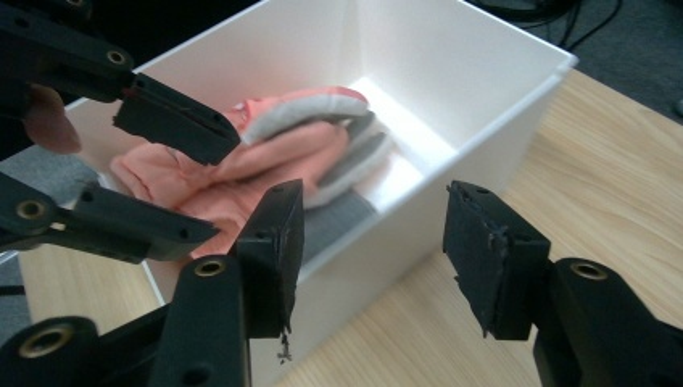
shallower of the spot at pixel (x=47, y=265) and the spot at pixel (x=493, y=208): The spot at pixel (x=493, y=208)
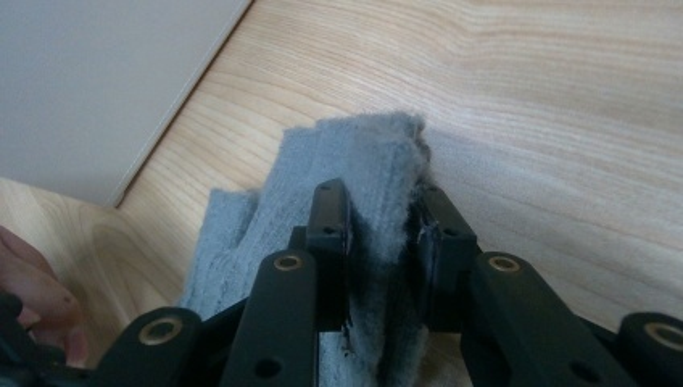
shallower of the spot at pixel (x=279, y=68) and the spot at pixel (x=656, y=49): The spot at pixel (x=656, y=49)
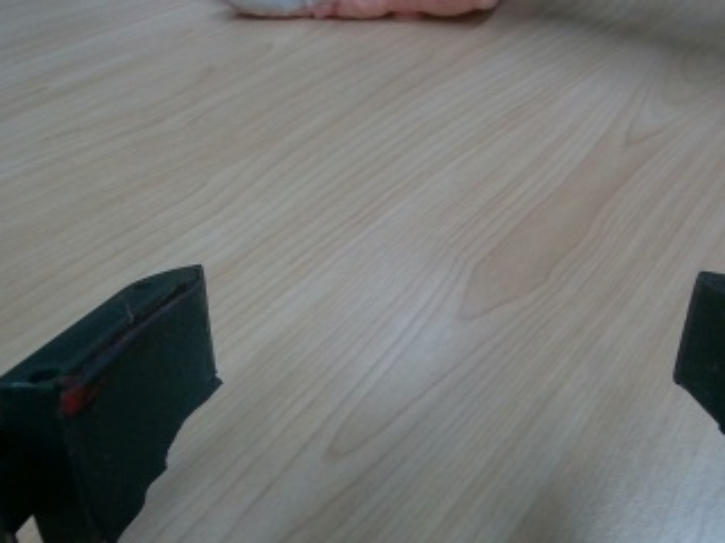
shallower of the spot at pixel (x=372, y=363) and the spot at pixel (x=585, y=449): The spot at pixel (x=585, y=449)
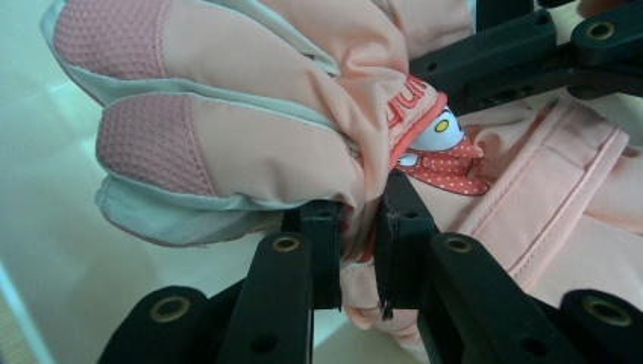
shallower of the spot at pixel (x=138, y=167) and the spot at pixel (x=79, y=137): The spot at pixel (x=138, y=167)
